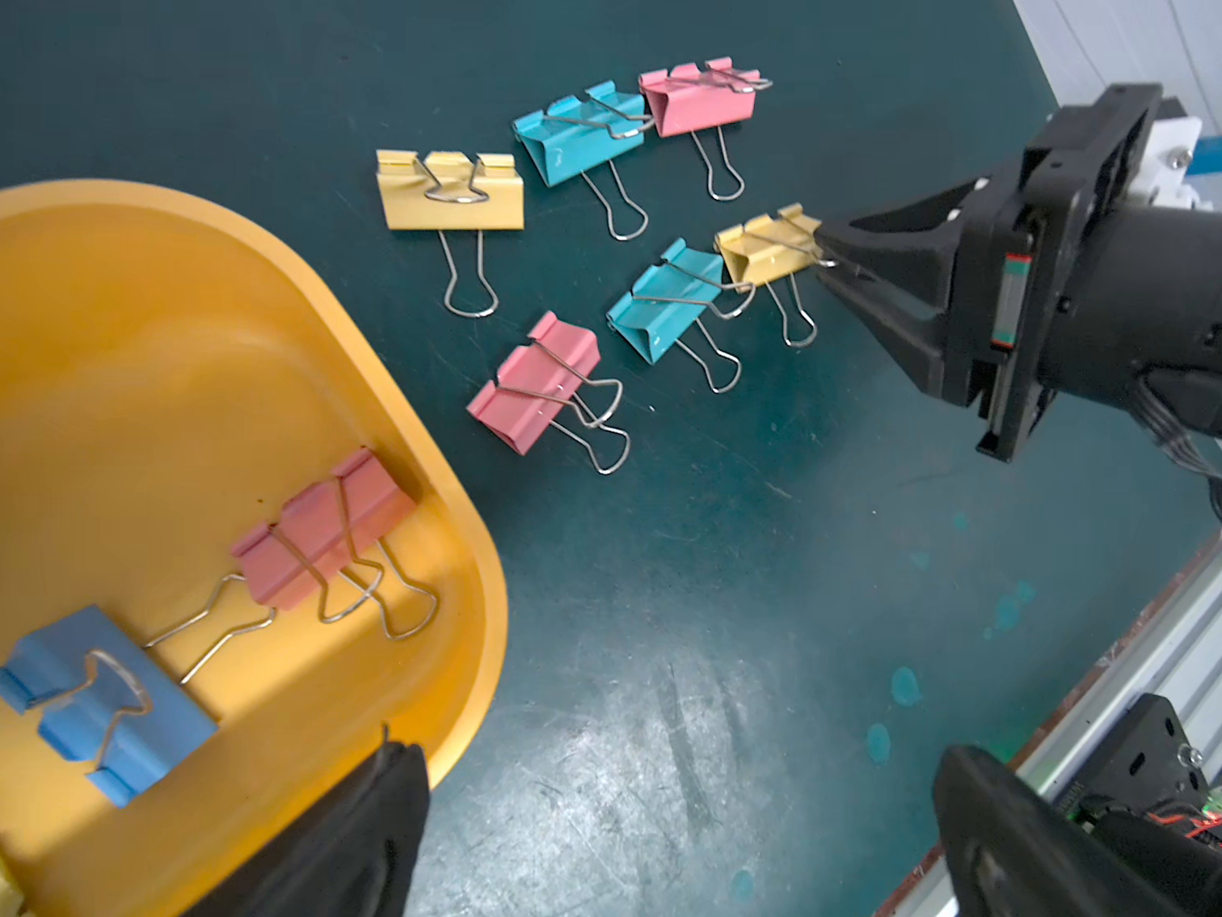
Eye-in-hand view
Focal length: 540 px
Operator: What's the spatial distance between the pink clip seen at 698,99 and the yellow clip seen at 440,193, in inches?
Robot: ~4.8 in.
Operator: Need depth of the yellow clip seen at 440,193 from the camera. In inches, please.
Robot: ~7.7 in.
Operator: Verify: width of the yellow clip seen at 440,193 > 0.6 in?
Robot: Yep.
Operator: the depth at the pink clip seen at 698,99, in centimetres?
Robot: ~24.3 cm.
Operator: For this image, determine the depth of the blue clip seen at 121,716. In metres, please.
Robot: ~0.157 m.
